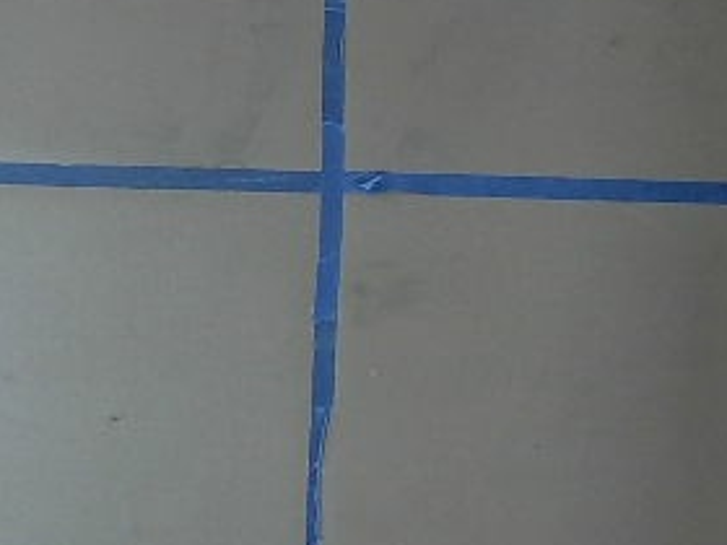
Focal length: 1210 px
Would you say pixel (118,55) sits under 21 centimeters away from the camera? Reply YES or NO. NO
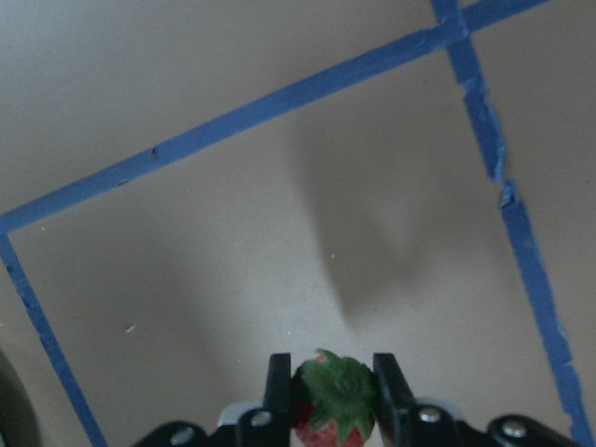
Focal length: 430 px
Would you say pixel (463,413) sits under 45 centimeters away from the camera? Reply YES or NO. YES
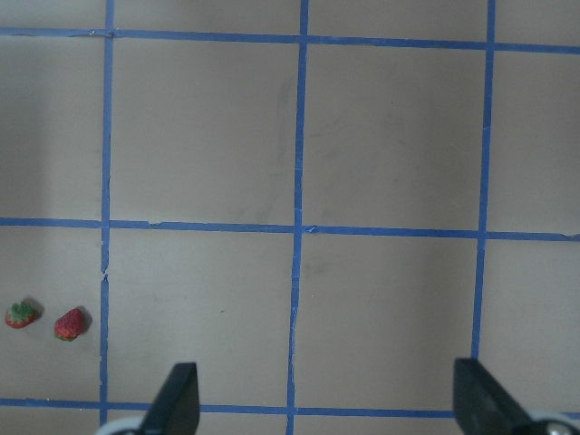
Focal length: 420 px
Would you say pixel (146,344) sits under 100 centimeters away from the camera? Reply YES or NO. YES
